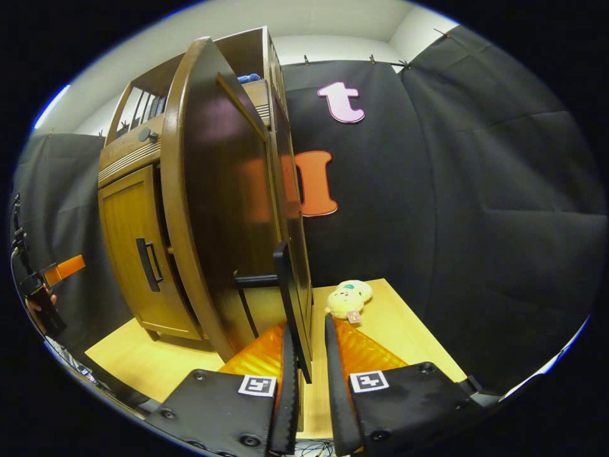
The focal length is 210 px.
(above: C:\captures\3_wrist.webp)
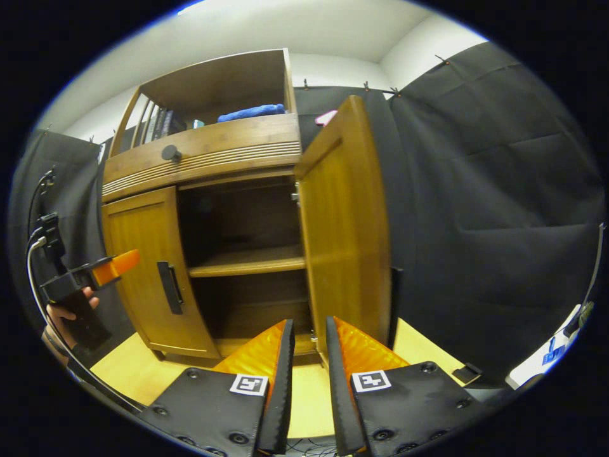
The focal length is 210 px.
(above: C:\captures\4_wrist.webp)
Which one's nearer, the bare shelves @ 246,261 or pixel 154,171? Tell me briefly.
Looks like pixel 154,171.
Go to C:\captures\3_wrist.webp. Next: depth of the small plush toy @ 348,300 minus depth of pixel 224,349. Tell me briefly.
Close to 46.4 cm.
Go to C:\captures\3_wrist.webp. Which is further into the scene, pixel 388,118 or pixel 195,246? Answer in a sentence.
Pixel 388,118 is further.
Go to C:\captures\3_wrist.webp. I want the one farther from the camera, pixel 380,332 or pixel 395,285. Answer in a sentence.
Pixel 395,285 lies farther out.
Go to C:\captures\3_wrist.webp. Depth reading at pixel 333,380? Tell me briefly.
Roughly 6.3 cm from the viewpoint.
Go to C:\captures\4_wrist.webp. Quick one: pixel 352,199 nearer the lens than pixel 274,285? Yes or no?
yes
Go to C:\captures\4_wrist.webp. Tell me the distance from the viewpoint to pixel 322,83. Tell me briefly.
Estimated at 85.7 cm.
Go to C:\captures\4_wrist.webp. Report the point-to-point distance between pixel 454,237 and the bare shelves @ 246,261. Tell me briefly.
Approximately 78.6 cm.
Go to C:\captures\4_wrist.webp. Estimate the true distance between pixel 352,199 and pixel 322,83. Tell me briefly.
Best guess: 113.5 cm.
